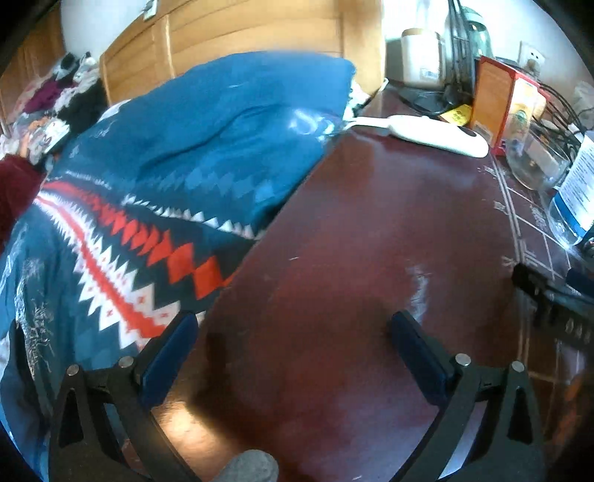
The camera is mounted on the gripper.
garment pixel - (178, 156)
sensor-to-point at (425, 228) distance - 15cm
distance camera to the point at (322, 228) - 16cm
